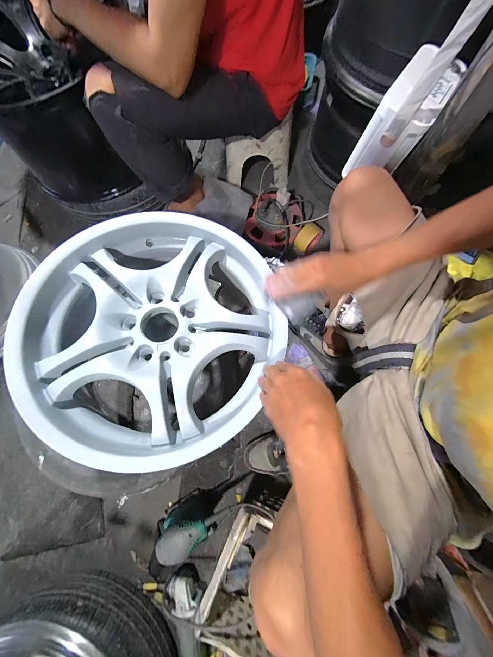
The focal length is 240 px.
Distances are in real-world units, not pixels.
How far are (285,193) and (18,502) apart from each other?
119.1 centimetres

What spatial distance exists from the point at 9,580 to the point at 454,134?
57.70 inches

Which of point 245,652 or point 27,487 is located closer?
point 245,652

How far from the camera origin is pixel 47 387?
389 mm

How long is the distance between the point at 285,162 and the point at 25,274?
0.974 metres

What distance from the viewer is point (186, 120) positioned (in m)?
0.574

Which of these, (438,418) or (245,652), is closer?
(438,418)

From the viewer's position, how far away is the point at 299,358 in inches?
29.57

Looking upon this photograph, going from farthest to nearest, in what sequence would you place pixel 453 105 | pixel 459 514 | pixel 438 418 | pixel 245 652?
pixel 245 652 → pixel 453 105 → pixel 459 514 → pixel 438 418

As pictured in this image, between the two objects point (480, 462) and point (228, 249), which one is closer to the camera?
point (480, 462)

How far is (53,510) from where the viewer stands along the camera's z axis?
66.6 cm

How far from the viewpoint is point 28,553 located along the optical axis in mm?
652

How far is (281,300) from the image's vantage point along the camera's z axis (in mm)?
436

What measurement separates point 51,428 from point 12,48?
94.6 cm

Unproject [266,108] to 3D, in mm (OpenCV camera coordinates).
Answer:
(53, -576, 624)

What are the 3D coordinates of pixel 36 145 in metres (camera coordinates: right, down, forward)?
(-0.577, -0.503, 0.654)

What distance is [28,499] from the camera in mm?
673

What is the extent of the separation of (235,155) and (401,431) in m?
0.899

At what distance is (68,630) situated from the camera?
0.491 m

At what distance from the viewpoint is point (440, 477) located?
33.2 cm

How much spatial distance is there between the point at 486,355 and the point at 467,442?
92 millimetres

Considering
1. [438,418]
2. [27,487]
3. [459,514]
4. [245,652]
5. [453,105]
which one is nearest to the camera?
[438,418]

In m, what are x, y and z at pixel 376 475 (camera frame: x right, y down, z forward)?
(0.182, 0.206, 0.335)
